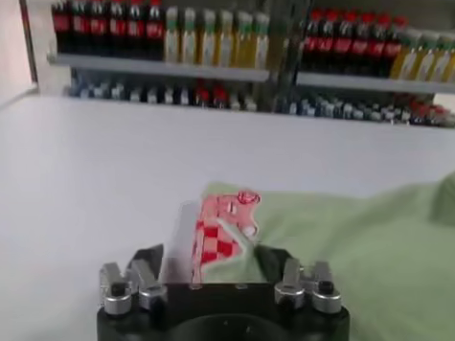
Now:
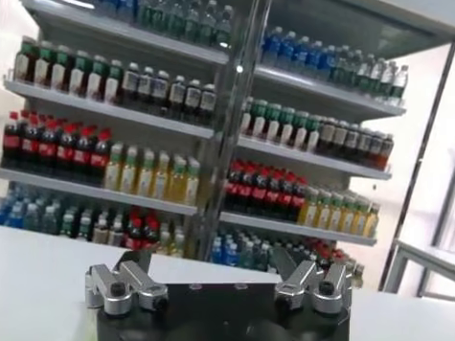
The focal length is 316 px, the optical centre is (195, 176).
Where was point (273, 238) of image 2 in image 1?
[356, 99]
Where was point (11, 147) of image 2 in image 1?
[63, 30]
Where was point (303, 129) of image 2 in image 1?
out of view
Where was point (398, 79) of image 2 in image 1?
out of view
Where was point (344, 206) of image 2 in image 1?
out of view
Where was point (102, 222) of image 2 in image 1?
[169, 100]
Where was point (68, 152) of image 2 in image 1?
[121, 26]
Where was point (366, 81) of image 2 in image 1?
out of view
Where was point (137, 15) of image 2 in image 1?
out of view
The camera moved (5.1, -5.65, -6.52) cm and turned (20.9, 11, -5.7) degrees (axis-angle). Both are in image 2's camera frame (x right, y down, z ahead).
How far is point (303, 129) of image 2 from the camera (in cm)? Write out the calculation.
Match in image 1: out of view, so can't triangulate
Depth ≈ 151.2 cm
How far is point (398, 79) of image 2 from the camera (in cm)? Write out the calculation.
Match in image 1: out of view, so can't triangulate
Depth ≈ 159.5 cm
